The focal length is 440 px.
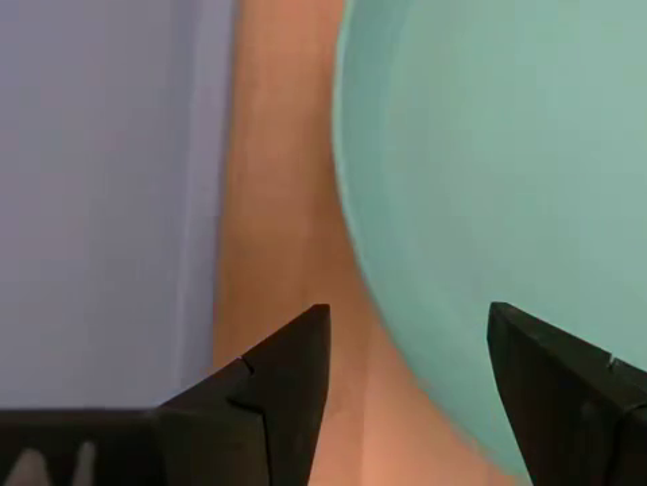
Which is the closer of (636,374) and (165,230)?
(636,374)

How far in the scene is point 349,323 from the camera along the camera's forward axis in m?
0.141

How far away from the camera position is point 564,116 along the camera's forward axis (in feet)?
0.491

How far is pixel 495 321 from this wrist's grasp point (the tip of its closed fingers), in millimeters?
21

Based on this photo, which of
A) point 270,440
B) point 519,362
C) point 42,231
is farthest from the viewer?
point 42,231

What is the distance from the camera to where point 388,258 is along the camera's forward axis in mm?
141

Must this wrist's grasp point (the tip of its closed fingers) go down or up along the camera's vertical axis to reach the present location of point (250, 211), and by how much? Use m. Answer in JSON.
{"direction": "up", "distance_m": 0.029}

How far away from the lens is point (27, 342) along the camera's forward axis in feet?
0.415

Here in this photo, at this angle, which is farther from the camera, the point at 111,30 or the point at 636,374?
the point at 111,30

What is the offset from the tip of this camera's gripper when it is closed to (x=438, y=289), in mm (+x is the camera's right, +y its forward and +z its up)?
(18, 37, 3)

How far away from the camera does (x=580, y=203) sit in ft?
0.492

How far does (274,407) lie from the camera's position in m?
0.063

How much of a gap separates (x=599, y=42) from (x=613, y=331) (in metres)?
0.107

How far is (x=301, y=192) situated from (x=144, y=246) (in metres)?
0.049

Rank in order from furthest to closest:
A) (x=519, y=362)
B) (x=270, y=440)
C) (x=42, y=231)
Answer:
(x=42, y=231) → (x=519, y=362) → (x=270, y=440)

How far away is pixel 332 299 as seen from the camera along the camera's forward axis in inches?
5.50

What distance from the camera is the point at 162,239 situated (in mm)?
132

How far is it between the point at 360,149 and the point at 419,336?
6.4cm

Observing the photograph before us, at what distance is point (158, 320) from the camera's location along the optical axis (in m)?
0.131

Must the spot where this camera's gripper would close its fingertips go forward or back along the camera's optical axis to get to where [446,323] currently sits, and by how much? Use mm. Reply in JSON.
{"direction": "forward", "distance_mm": 36}

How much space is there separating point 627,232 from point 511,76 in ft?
0.239

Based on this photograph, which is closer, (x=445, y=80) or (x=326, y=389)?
(x=326, y=389)

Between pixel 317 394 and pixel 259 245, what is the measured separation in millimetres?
60

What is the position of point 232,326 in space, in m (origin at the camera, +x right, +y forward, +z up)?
(-0.027, 0.135, -0.025)

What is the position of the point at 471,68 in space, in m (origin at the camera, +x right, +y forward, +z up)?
(0.051, 0.146, 0.061)

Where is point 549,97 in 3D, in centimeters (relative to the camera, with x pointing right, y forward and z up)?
(8.2, 14.9, 5.2)

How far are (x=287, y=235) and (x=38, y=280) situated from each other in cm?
7.0
